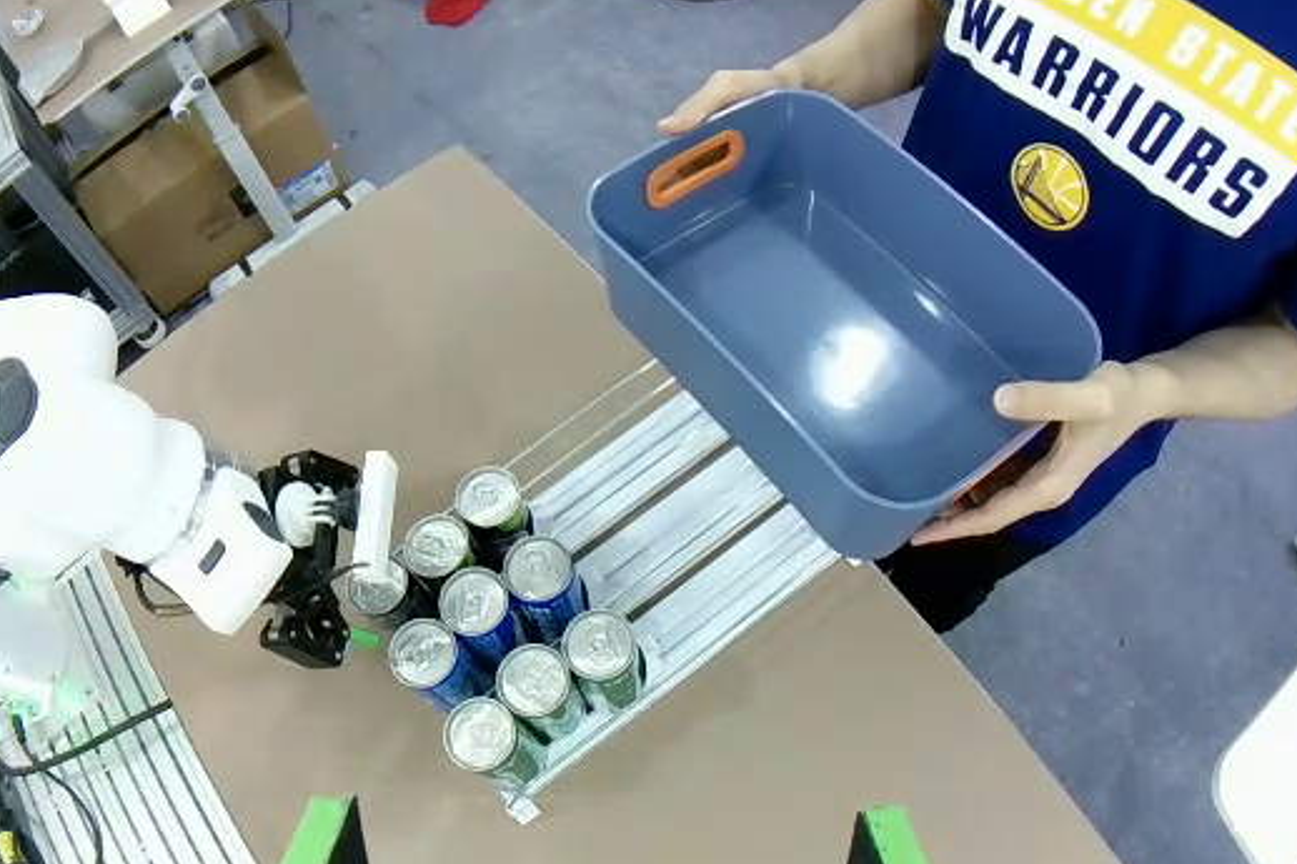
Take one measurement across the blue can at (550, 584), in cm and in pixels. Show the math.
Physical size ≈ 4.5 cm
Edges: (519, 603), (573, 571)
Size in pixels = √((573 - 519)² + (603 - 571)²) = 63 px
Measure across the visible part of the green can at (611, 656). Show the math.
Physical size ≈ 4.9 cm
Edges: (574, 675), (637, 644)
Size in pixels = √((637 - 574)² + (675 - 644)²) = 70 px
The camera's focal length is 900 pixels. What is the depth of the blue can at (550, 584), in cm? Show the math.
Distance = focal length · physical size / size in pixels = 900 · 4.5 / 63 = 64.3 cm
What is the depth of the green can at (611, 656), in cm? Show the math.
Distance = focal length · physical size / size in pixels = 900 · 4.9 / 70 = 63.0 cm
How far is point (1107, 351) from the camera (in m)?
0.575
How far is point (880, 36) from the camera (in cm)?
60.9
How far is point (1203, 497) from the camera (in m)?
1.652
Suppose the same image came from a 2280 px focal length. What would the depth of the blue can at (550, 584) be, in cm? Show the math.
Distance = focal length · physical size / size in pixels = 2280 · 4.5 / 63 = 162.9 cm
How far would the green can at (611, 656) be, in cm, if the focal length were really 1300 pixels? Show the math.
Distance = focal length · physical size / size in pixels = 1300 · 4.9 / 70 = 91.0 cm
